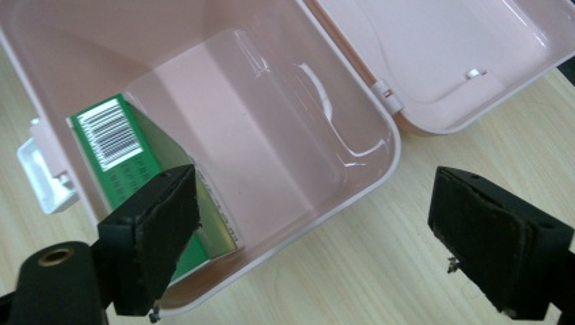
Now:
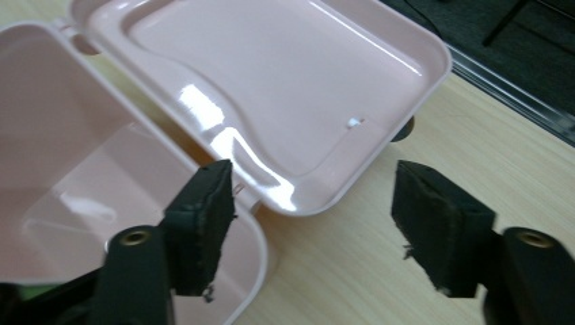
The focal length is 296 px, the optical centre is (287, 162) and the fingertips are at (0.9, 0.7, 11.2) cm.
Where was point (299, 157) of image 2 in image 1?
[419, 89]
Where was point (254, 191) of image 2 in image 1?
[399, 100]
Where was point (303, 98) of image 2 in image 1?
[431, 40]
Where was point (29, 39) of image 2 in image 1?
out of view
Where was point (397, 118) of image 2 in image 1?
[516, 79]
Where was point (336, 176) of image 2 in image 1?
[451, 114]
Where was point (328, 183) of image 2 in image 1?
[445, 116]
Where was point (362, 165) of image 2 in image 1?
[480, 111]
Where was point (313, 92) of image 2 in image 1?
[442, 37]
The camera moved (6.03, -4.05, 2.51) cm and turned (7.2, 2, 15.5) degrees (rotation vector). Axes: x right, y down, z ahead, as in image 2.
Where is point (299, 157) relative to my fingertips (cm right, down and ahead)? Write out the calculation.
In image 1: (419, 89)
Lens distortion: small
With the camera's turn undone = (419, 89) rotated by (-7.2, -2, -15.5) degrees = (385, 98)
Shift in x = 385 - 299 = 86 px
Pixels from centre = 385 - 287 = 98 px
Depth = (focal length × move right - pixels from centre × move ahead) / shift = (296 × 6.03 - 98 × 2.51) / 86 = (1784.88 - 245.98) / 86 = 1538.9 / 86 = 17.9 cm
Right of the camera = (x - centre x) × depth / focal length = (299 - 287) × 17.9 / 296 = 0.7 cm
Down from the camera = (y - centre y) × depth / focal length = (157 - 162) × 17.9 / 296 = -0.3 cm
From the fingertips = (right, down, depth) - fingertips = (0.7, -0.3, 17.9) - (0.9, 0.7, 11.2) = (-0.2, -1.0, 6.7) cm
Would closing now pinch that exact spot? no
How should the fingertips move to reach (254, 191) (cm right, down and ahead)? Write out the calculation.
In image 1: (399, 100)
Lens distortion: small
With the camera's turn undone = (399, 100) rotated by (-7.2, -2, -15.5) degrees = (370, 113)
Shift in x = 370 - 254 = 116 px
Pixels from centre = 370 - 287 = 83 px
Depth = (focal length × move right - pixels from centre × move ahead) / shift = (296 × 6.03 - 83 × 2.51) / 116 = (1784.88 - 208.33) / 116 = 1576.55 / 116 = 13.6 cm
Right of the camera = (x - centre x) × depth / focal length = (254 - 287) × 13.6 / 296 = -1.5 cm
Down from the camera = (y - centre y) × depth / focal length = (191 - 162) × 13.6 / 296 = 1.3 cm
From the fingertips = (right, down, depth) - fingertips = (-1.5, 1.3, 13.6) - (0.9, 0.7, 11.2) = (-2.4, 0.6, 2.4) cm
Would closing now pinch that exact spot? no
